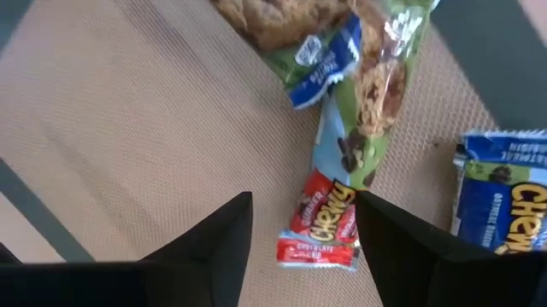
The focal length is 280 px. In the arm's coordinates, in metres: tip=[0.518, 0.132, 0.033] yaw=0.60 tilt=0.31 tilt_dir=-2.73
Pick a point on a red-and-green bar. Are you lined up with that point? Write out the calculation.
Red-and-green bar: pixel (329, 226)
Where the gripper would land: (312, 186)
Gap right in the picture ~ 0.009 m
Gap up in the picture ~ -0.017 m
Picture right, in the arm's axes = (cos(yaw), sin(yaw)) = (cos(0.60), sin(0.60)) = (0.825, 0.565)
Picture up, in the arm's axes = (-sin(yaw), cos(yaw)) = (-0.565, 0.825)
Move = gap right * picture right + gap up * picture up = 0.009 * (0.825, 0.565) + (-0.017) * (-0.565, 0.825) = (0.017, -0.009) m
Target = tip + move = (0.518, 0.132) + (0.017, -0.009) = (0.535, 0.123) m
Length of the move = sqrt(0.017**2 + (-0.009)**2) = 0.019 m
Lined up (within 0.02 m)? 0.019 < 0.02, so yes
